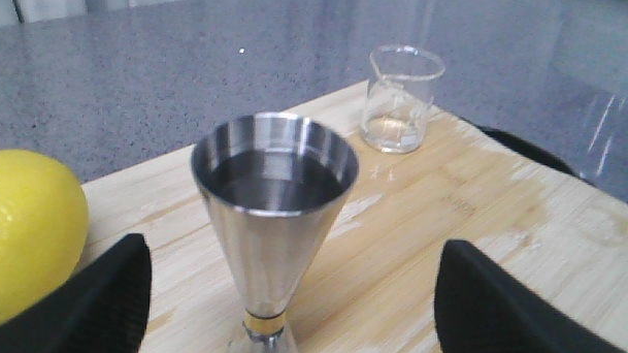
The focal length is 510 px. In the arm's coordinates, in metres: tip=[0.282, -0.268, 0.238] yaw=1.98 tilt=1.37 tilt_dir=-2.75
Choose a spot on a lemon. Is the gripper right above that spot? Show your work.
Lemon: at (28, 219)
Where the gripper would land: below the picture
Gap right in the picture ≈ -0.097 m
Gap up in the picture ≈ 0.068 m
Picture right, in the arm's axes = (cos(yaw), sin(yaw)) = (cos(1.98), sin(1.98)) = (-0.398, 0.917)
Picture up, in the arm's axes = (-sin(yaw), cos(yaw)) = (-0.917, -0.398)
Move = gap right × picture right + gap up × picture up = -0.097 × (-0.398, 0.917) + 0.068 × (-0.917, -0.398) = (-0.024, -0.116) m
New position = tip + move = (0.282, -0.268) + (-0.024, -0.116) = (0.258, -0.384) m
Length of the move = √((-0.024)² + (-0.116)²) = 0.118 m
Lined up (within 0.02 m)? 0.118 ≥ 0.02, so no
